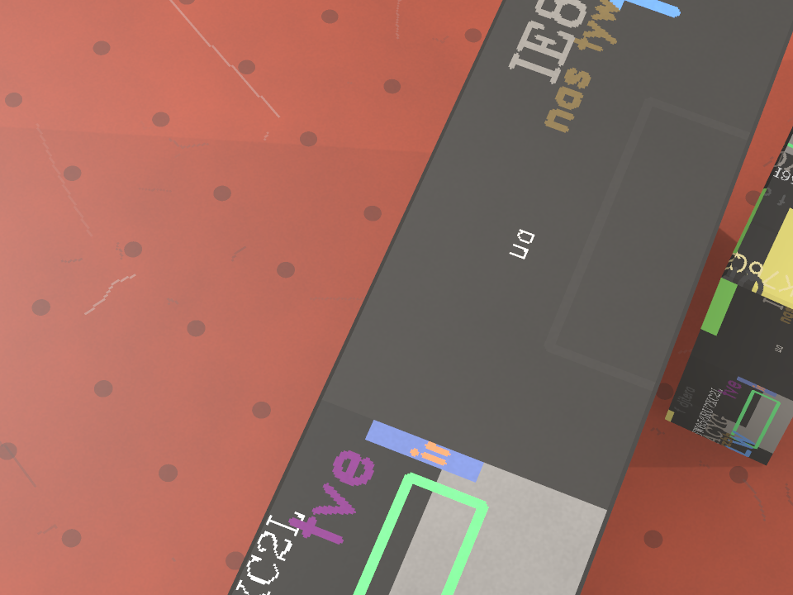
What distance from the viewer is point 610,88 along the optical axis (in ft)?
1.29

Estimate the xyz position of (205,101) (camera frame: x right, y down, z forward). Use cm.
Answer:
(-5.4, -5.5, 57.6)

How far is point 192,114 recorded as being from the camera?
1.882ft

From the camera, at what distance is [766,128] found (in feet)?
1.90

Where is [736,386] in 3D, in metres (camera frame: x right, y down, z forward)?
(0.084, 0.022, 0.504)

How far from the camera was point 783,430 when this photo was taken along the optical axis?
511 millimetres

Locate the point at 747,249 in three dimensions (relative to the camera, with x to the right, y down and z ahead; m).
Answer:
(0.080, -0.011, 0.467)

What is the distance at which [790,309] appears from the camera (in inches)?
18.20

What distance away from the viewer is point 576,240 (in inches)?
14.92

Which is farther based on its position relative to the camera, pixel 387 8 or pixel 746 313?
pixel 387 8

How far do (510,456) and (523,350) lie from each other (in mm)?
21

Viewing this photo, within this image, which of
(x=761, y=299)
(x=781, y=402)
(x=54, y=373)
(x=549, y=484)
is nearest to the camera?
(x=549, y=484)

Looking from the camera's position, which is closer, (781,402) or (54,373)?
(781,402)

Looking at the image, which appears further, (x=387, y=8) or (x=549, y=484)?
(x=387, y=8)

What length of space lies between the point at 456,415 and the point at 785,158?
0.15 metres

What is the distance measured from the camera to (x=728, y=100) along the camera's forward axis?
0.39m

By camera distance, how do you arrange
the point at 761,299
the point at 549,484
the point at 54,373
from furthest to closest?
1. the point at 54,373
2. the point at 761,299
3. the point at 549,484

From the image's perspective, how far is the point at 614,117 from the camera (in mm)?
392

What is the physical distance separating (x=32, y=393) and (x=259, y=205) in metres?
0.08

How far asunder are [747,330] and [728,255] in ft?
0.28

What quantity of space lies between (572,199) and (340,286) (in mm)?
176

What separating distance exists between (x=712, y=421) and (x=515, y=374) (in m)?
0.17

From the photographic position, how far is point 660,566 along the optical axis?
519 mm
